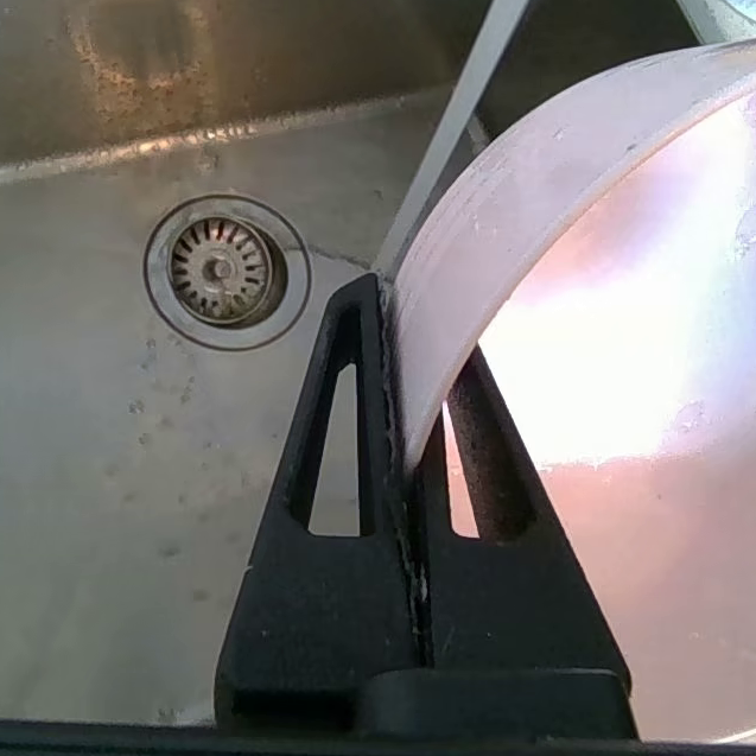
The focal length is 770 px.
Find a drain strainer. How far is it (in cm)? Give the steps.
Position in the image: (226, 255)
Edge pixels: (145, 272), (309, 272)
Apparent size = 309 - 145 = 164 px
Actual size ≈ 11.5 cm
Distance = focal length × actual size / apparent size = 770 × 11.5 / 164 = 54.0 cm
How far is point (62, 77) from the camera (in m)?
0.46
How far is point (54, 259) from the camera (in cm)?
51.5
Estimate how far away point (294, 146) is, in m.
0.58
